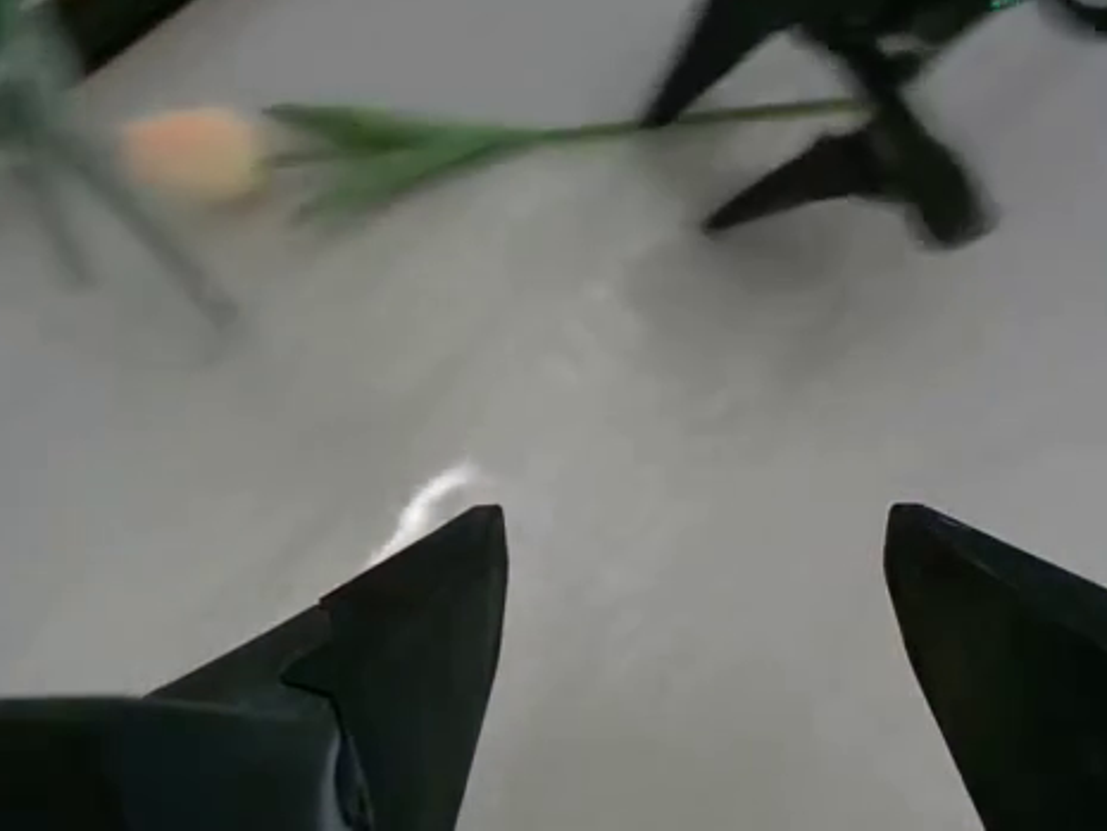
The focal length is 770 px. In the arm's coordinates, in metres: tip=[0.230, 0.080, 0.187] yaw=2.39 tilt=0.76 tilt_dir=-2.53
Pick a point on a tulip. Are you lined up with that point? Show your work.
Tulip: pixel (191, 151)
Where the gripper would land if it went straight down: (557, 655)
Error right in the image: about -0.157 m
Error up in the image: about 0.190 m
Image right, in the arm's axes = (cos(yaw), sin(yaw)) = (cos(2.39), sin(2.39)) = (-0.731, 0.683)
Image up, in the arm's axes = (-sin(yaw), cos(yaw)) = (-0.683, -0.731)
Move = error right * image right + error up * image up = -0.157 * (-0.731, 0.683) + 0.190 * (-0.683, -0.731) = (-0.015, -0.246) m
New position = tip + move = (0.230, 0.080) + (-0.015, -0.246) = (0.215, -0.166) m
Distance to move = sqrt((-0.015)^2 + (-0.246)^2) = 0.246 m
Lined up (within 0.02 m)? 0.246 >= 0.02, so no
